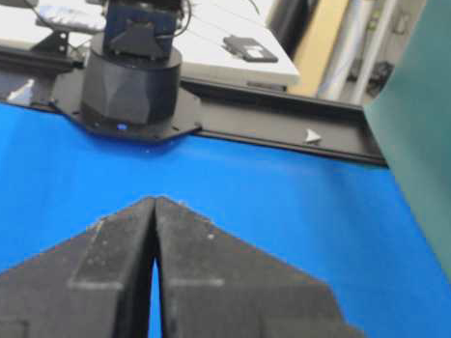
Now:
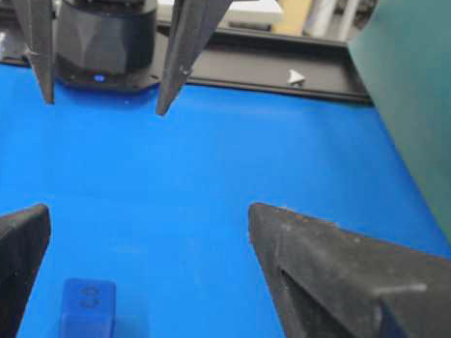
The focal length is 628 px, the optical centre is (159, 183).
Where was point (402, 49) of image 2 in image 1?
[416, 114]
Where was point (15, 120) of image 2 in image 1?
[40, 162]
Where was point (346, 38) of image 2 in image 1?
[360, 103]
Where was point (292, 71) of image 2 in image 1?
[308, 131]
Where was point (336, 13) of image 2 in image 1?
[349, 79]
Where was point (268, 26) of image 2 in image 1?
[284, 87]
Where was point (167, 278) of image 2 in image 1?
hidden
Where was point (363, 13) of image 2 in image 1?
[376, 81]
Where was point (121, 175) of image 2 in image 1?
hidden
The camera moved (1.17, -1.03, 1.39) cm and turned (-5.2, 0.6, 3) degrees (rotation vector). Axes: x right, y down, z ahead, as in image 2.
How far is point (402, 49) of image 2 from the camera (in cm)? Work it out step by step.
In image 1: (416, 114)
Lens distortion: small
Corrected for the turn = (416, 114) rotated by (5.2, -0.6, -3) degrees = (407, 43)
Parallax in y = 43 - 49 = -6 px, too small to triangulate
Estimated depth: about 75.6 cm
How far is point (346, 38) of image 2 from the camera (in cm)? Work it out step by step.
In image 1: (360, 103)
Lens distortion: small
Corrected for the turn = (360, 103) rotated by (5.2, -0.6, -3) degrees = (350, 34)
Parallax in x = 350 - 346 = 4 px, too small to triangulate
Estimated depth: about 190.6 cm
